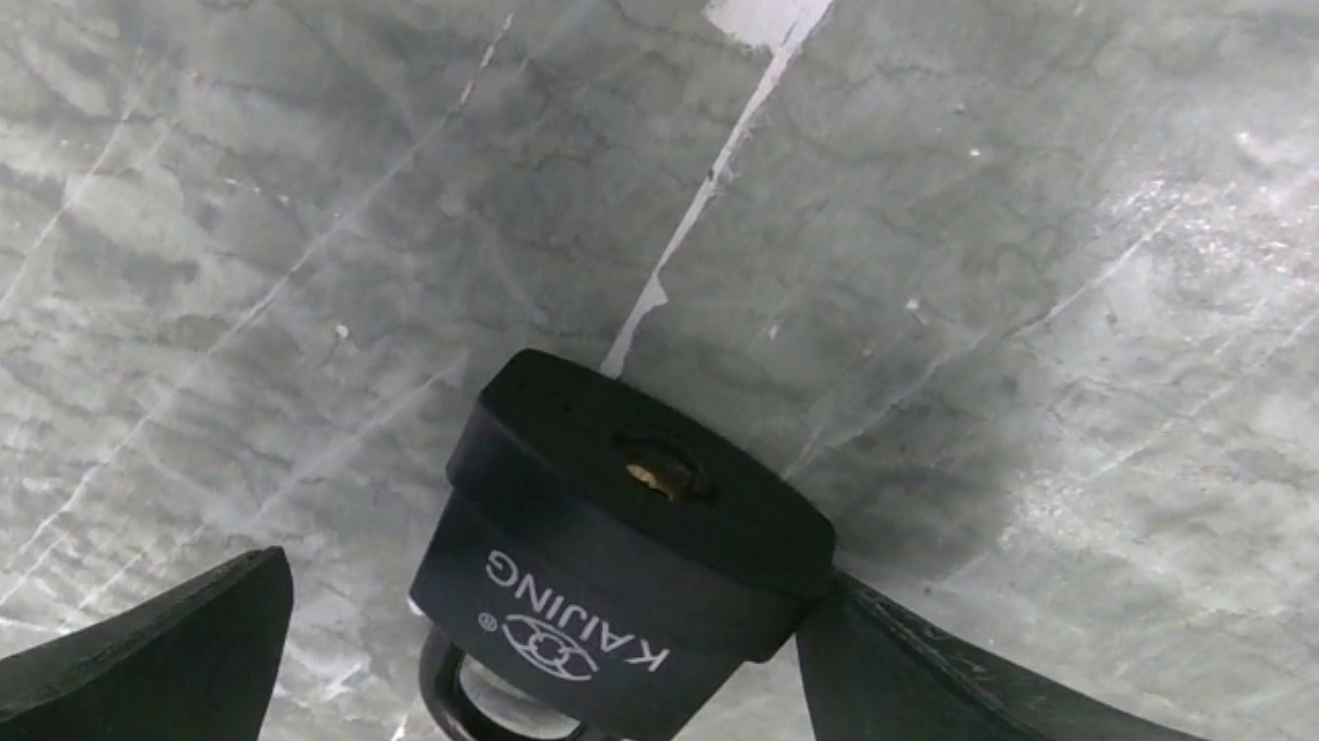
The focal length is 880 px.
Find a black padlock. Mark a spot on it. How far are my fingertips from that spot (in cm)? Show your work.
Where the fingertips would meet: pixel (541, 579), depth: about 14.9 cm
Black padlock: pixel (625, 571), depth: about 11.8 cm
Forward = object depth - fingertip depth = 11.8 - 14.9 = -3.1 cm
Right of the fingertips: about 1.2 cm
Down from the fingertips: about -0.5 cm
Distance = sqrt(forward^2 + right^2 + down^2) = sqrt((-3.1)^2 + 1.2^2 + (-0.5)^2) = 3.4 cm
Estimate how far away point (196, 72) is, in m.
0.14
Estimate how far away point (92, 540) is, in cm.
20.2
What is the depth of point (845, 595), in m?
0.13
